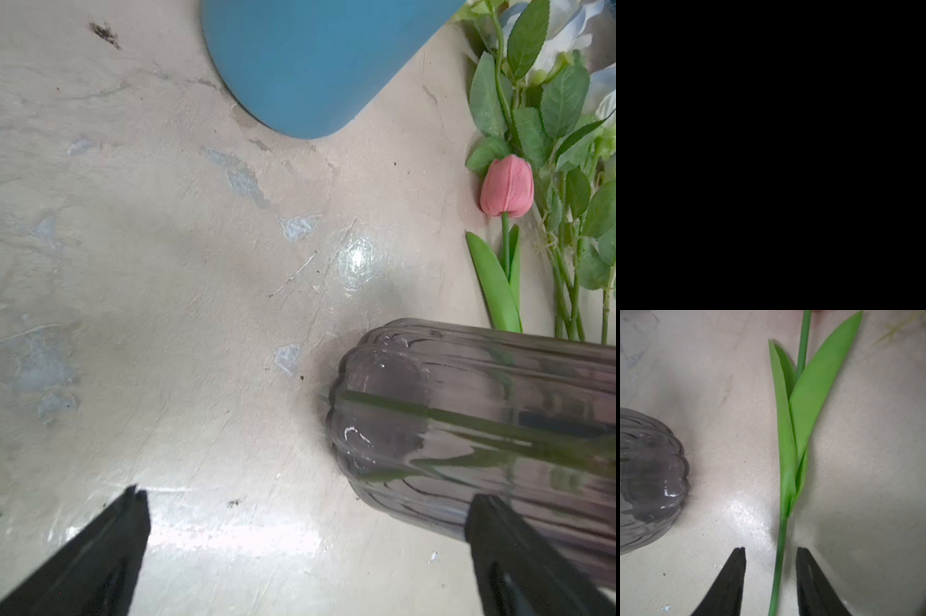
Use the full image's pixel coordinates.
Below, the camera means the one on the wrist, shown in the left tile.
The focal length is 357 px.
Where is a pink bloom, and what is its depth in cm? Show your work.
Location: (506, 185)
Endpoints: (506, 211), (509, 155)
Size in pixels = sqrt((509 - 506)^2 + (211 - 155)^2) = 56 px
Actual size ≈ 4.0 cm
Depth = focal length * actual size / size in pixels = 357 * 4.0 / 56 = 25.5 cm
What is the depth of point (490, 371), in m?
0.14
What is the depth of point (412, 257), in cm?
24.6
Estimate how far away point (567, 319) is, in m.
0.34
